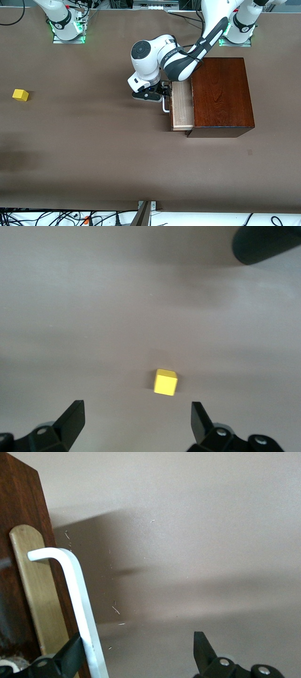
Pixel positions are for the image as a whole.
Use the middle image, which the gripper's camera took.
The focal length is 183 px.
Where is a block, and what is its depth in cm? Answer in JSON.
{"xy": [166, 382], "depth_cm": 46.5}
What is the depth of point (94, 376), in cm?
51.9
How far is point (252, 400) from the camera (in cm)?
51.6
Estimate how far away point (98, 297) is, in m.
0.473
